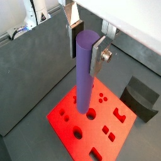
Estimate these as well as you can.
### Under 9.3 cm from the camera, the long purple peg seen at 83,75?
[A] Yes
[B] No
B

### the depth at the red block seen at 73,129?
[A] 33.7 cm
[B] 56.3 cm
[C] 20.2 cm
A

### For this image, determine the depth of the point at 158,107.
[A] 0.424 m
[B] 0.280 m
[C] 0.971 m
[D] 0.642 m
A

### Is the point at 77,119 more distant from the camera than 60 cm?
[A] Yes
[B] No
B

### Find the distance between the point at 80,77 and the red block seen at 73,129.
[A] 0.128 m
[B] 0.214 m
B

